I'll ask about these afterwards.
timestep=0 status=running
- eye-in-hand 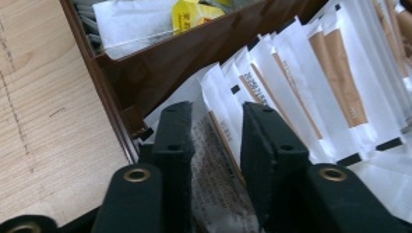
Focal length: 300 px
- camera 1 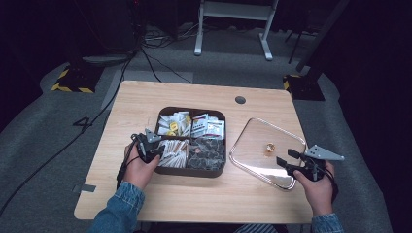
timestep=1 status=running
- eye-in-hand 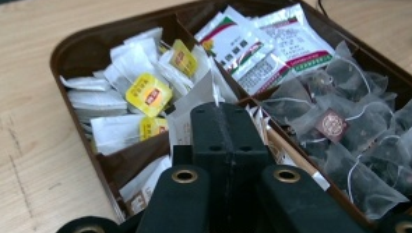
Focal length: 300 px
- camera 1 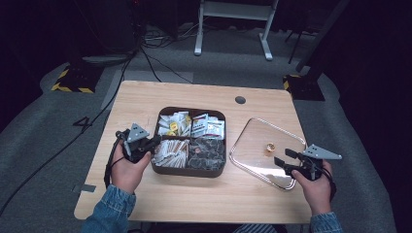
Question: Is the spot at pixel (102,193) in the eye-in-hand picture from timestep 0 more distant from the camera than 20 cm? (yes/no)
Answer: no

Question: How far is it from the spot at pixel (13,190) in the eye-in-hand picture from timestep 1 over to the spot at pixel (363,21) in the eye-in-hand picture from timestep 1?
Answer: About 47.3 cm, straight-line.

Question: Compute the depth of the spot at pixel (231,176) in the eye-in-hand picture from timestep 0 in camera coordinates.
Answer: Maybe 10.8 cm.

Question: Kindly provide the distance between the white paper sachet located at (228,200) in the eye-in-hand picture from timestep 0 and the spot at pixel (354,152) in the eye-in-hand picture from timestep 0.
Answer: Just about 4.6 cm.

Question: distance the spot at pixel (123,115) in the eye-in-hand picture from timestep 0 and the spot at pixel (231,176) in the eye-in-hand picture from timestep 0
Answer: Close to 4.3 cm.

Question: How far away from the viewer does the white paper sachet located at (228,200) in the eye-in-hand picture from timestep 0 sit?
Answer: About 10.4 cm from the camera.

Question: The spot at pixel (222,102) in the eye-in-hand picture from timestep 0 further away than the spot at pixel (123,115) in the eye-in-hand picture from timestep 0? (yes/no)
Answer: yes

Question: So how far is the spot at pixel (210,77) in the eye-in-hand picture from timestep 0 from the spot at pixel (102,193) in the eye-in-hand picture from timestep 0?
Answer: It's about 7.7 cm.

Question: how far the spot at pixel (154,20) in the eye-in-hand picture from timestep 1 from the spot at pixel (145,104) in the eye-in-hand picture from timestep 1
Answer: About 9.6 cm.

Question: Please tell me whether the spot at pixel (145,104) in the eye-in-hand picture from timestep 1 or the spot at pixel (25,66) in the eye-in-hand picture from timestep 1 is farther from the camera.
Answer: The spot at pixel (25,66) in the eye-in-hand picture from timestep 1 is the farther one.

